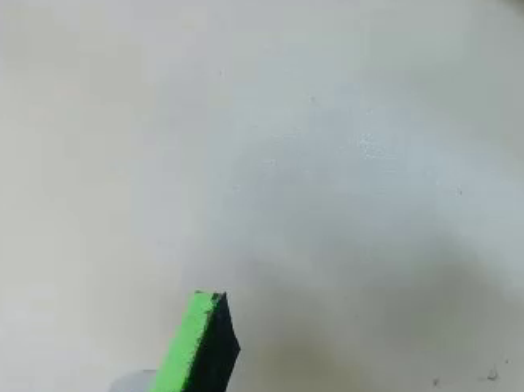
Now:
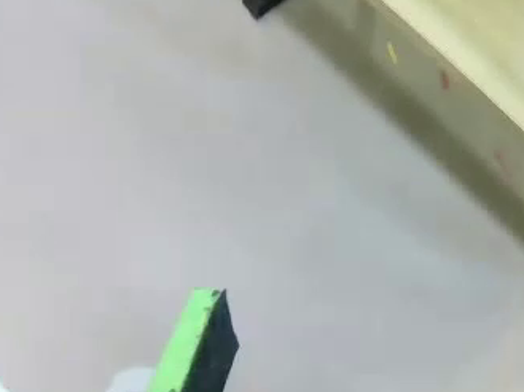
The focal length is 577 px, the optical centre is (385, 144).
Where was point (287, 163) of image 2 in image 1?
[247, 72]
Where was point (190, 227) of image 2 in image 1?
[76, 233]
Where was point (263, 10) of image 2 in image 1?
out of view
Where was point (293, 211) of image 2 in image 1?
[271, 173]
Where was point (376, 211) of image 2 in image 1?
[446, 149]
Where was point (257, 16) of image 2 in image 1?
out of view
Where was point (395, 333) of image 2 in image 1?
[499, 387]
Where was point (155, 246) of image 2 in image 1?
[25, 277]
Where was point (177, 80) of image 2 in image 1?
out of view
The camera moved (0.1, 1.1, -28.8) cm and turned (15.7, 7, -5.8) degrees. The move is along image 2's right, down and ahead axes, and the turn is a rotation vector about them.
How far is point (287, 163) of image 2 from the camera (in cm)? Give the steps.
Same point in image 1: (247, 72)
Lens distortion: small
Corrected for the turn = (247, 72) rotated by (-15.7, -7, 5.8) degrees = (170, 213)
Parallax in x = 170 - 287 = -117 px
Pixels from centre = 170 - 385 = -215 px
Depth = (focal length * move right - pixels from centre * move ahead) / parallax = (577 * 0.1 - (-215) * (-28.8)) / (-117) = (57.7 - 6192) / (-117) = -6134.3 / (-117) = 52.4 cm
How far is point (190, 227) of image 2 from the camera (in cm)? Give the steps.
Same point in image 1: (76, 233)
Lens distortion: too large to triangulate
Depth by eye ≈ 48.1 cm
